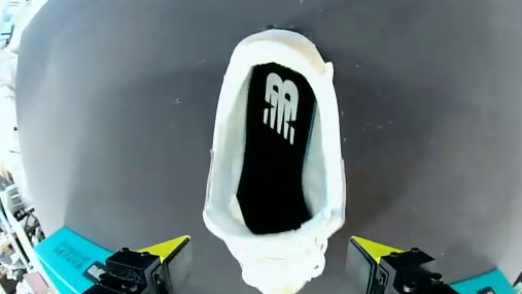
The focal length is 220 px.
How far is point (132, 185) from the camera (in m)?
0.284
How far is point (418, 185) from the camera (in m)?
0.223
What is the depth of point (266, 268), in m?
0.194
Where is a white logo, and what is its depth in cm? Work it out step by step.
Position in the image: (280, 93)
Opposite edges: (270, 107), (297, 109)
Size in pixels = sqrt((297 - 270)**2 + (109 - 107)**2) = 27 px
True size ~ 2.3 cm
Depth = focal length * true size / size in pixels = 220 * 2.3 / 27 = 18.7 cm
